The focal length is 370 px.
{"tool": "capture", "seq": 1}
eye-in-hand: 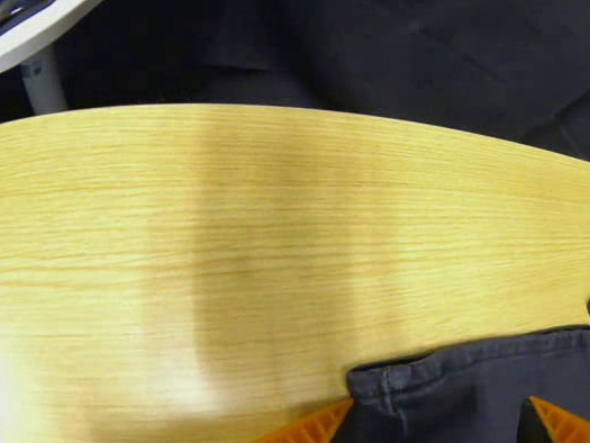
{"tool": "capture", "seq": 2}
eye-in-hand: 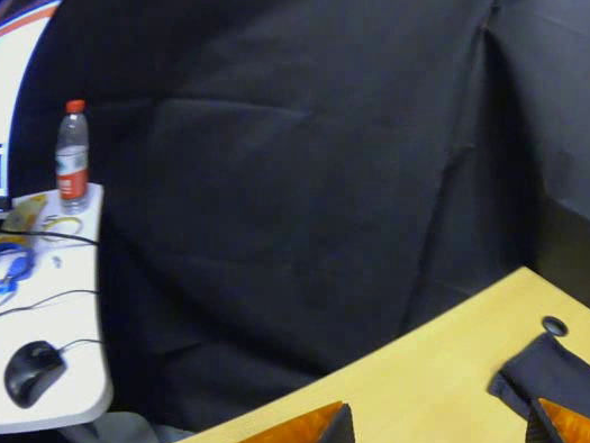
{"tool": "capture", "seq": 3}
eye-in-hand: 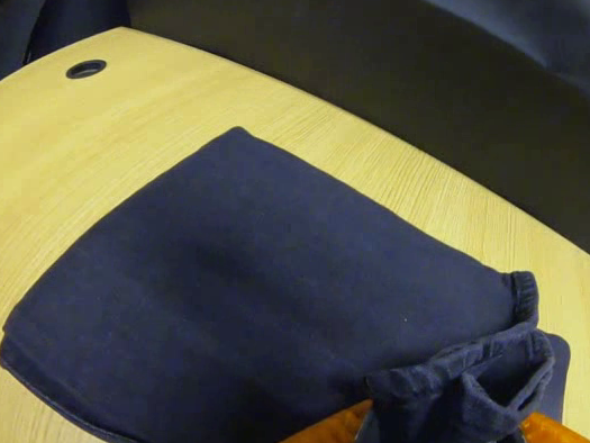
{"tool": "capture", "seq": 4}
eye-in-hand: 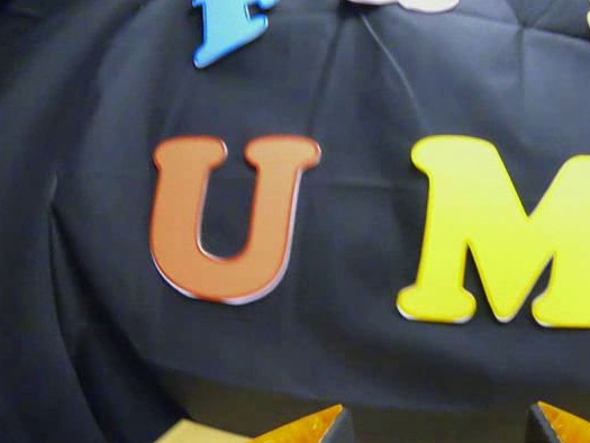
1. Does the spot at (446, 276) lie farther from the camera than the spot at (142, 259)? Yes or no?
No.
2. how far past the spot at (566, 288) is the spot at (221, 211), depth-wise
195 mm.
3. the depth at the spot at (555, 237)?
413 mm.
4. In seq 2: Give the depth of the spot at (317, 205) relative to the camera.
732 mm.
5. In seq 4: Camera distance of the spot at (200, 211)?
611 mm.
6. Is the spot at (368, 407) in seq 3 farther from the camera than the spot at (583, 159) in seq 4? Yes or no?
No.
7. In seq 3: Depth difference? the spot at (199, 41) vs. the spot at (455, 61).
168 mm.
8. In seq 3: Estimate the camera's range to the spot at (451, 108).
353 mm.
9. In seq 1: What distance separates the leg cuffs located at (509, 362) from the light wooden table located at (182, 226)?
194 mm.
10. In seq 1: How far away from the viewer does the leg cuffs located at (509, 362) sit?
164 mm.
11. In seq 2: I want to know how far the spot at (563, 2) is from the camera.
455 mm.
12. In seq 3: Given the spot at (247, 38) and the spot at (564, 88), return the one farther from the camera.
The spot at (247, 38).
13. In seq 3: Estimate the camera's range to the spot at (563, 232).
362 mm.
